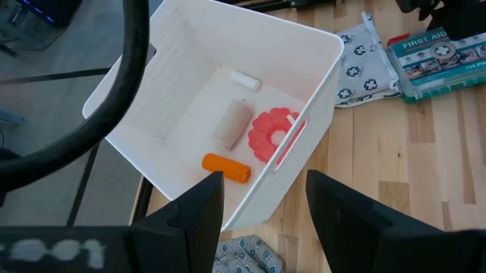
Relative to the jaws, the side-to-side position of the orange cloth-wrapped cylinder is 2.7 centimetres to the left.
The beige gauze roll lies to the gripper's left.
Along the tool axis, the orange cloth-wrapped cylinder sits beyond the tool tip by 35.4 centimetres.
